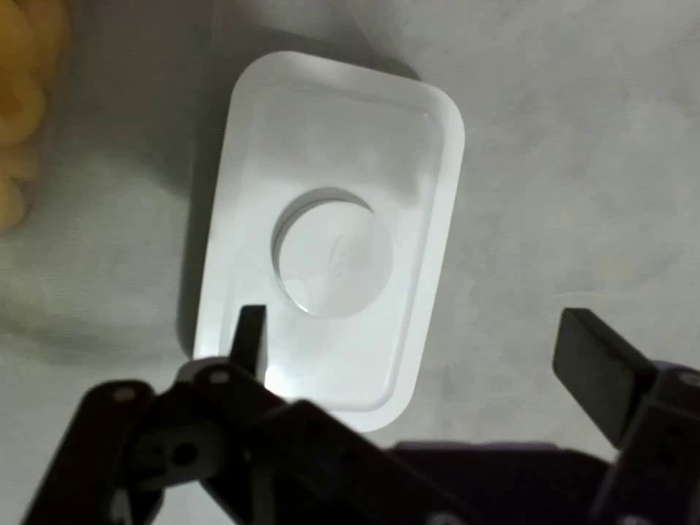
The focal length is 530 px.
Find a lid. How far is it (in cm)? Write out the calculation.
Pixel: (330, 364)
Opposite edges: (209, 216), (441, 266)
Span in pixels = sqrt((441 - 209)^2 + (266 - 216)^2) = 237 px
Actual span ≈ 10.8 cm
Distance = focal length * actual span / span in pixels = 530 * 10.8 / 237 = 24.2 cm
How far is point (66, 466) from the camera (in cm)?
8.7
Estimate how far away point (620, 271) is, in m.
0.309
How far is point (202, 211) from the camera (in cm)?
24.7
